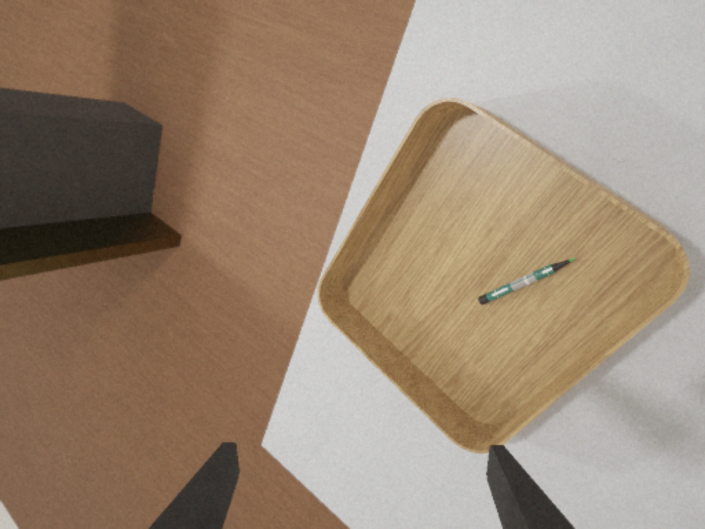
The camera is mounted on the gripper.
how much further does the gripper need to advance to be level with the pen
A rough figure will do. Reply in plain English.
Measured along the approach axis, the fingertips are short of the pen by 24 centimetres.
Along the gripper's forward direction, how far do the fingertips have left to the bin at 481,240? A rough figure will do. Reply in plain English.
For the fingertips to be even with the bin, the arm must advance 27 centimetres.
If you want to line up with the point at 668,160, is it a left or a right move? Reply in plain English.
Relative to the gripper, the point at 668,160 is on the right.
